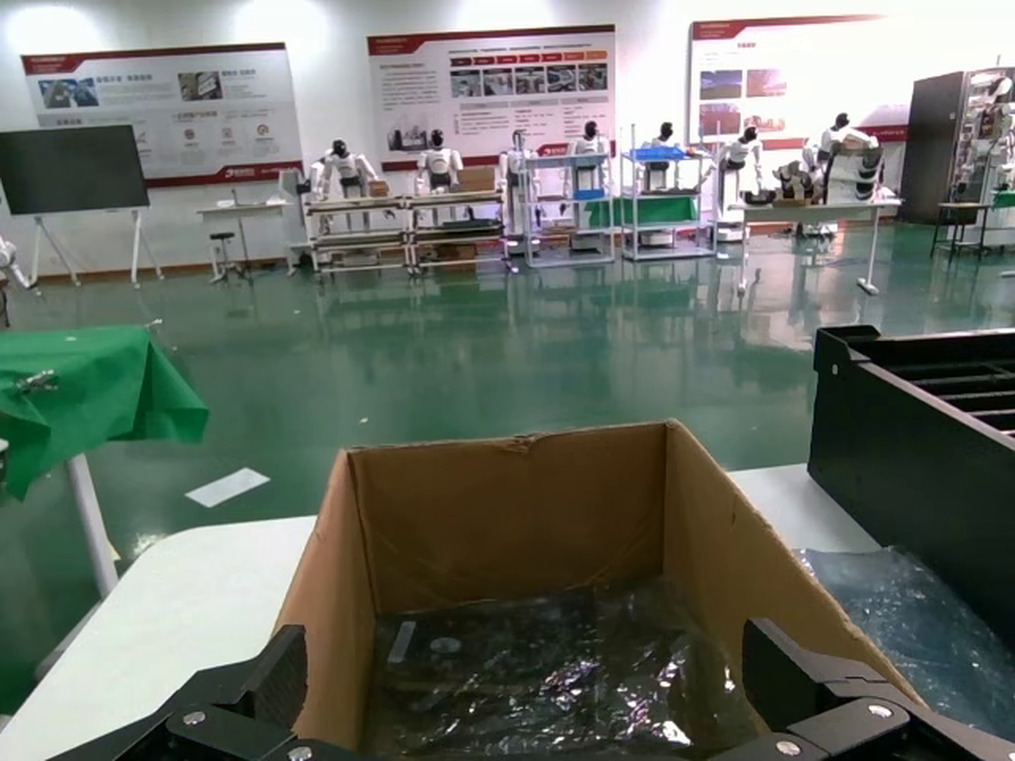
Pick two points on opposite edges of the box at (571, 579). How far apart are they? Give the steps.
Real size: about 23.8 cm
Endpoints: (284, 605), (795, 560)
Size in pixels = sqrt((795 - 284)^2 + (605 - 560)^2) = 513 px
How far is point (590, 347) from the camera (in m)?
3.822
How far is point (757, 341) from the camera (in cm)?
375.6
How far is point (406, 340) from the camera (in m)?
4.257
